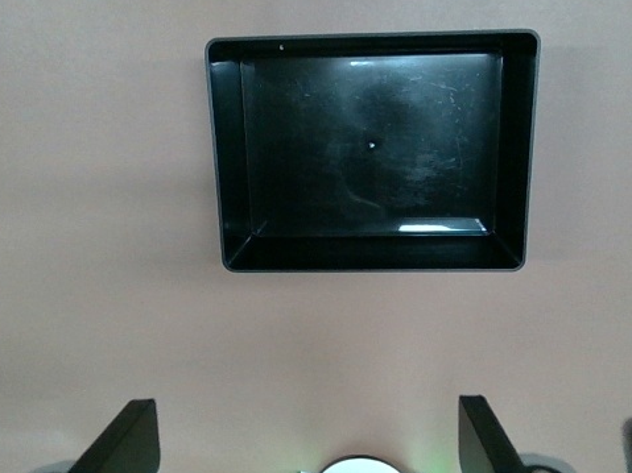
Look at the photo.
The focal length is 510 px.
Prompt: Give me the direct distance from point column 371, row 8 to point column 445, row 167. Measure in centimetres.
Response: 20.2 cm

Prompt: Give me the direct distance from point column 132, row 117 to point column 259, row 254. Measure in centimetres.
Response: 23.5 cm

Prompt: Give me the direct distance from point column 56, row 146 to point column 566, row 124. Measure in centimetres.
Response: 62.3 cm

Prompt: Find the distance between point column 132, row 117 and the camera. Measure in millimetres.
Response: 632 mm

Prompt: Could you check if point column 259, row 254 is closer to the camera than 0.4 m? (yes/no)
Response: No

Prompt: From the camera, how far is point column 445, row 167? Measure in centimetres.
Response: 60.2 cm

